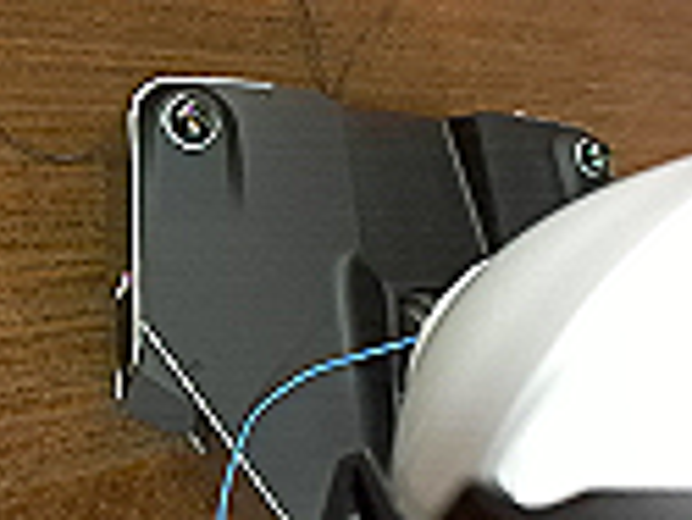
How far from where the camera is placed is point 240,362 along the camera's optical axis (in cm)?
43.9

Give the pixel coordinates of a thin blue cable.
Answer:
[301,378]

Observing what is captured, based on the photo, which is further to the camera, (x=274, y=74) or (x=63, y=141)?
(x=274, y=74)

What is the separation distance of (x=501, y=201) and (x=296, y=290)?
30.2cm

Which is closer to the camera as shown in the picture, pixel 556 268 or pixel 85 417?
pixel 556 268

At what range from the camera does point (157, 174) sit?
1.509ft

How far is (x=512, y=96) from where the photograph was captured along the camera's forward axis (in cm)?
99.6

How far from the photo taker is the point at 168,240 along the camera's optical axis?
0.447 m

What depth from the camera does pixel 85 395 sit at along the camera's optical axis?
60.1cm

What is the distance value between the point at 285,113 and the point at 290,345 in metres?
0.246

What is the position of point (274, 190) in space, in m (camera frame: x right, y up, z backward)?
(-0.073, 0.070, -0.502)

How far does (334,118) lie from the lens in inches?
21.83

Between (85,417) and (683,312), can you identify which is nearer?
(683,312)

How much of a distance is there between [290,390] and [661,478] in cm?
35.8

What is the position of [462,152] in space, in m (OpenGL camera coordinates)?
(0.151, 0.141, -0.668)

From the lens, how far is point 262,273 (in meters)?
0.471

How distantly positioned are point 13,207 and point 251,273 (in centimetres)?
38.2

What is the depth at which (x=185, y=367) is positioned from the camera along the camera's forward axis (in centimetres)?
41.9
